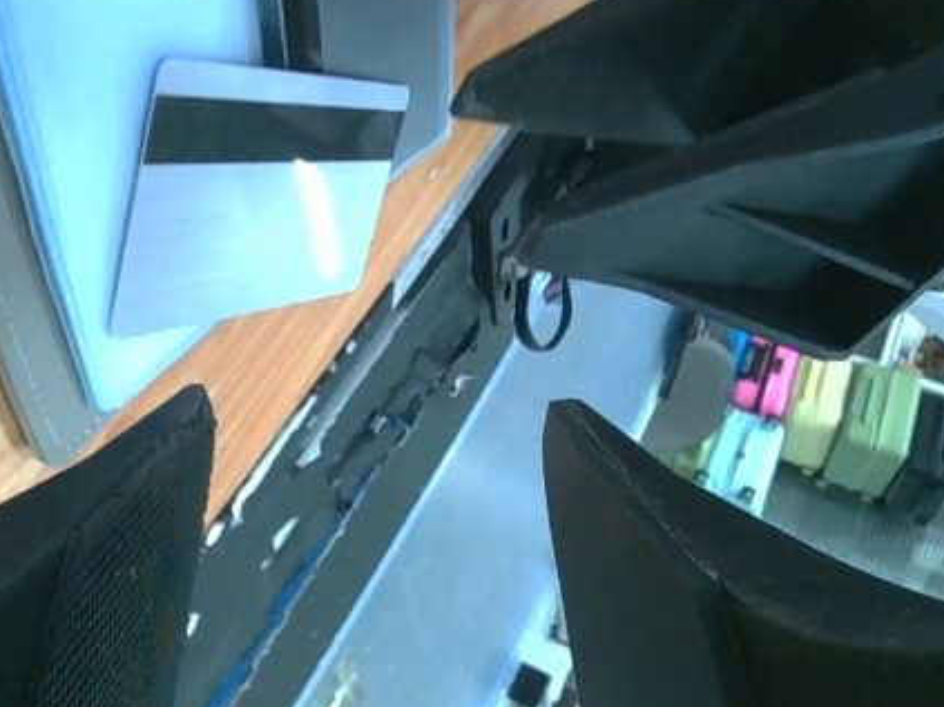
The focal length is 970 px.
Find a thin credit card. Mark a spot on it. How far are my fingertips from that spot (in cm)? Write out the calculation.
Where the fingertips would meet: pixel (383, 402), depth ≈ 14.9 cm
Thin credit card: pixel (268, 148), depth ≈ 20.1 cm
Forward = object depth − fingertip depth = 20.1 − 14.9 = 5.2 cm
Right of the fingertips ≈ -2.4 cm
Down from the fingertips ≈ -4.6 cm
Straight-line distance = √(forward² + right² + down²) = √(5.2² + (-2.4)² + (-4.6)²) = 7.3 cm
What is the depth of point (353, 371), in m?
0.309
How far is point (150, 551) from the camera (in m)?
0.102
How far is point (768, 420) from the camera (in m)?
4.170
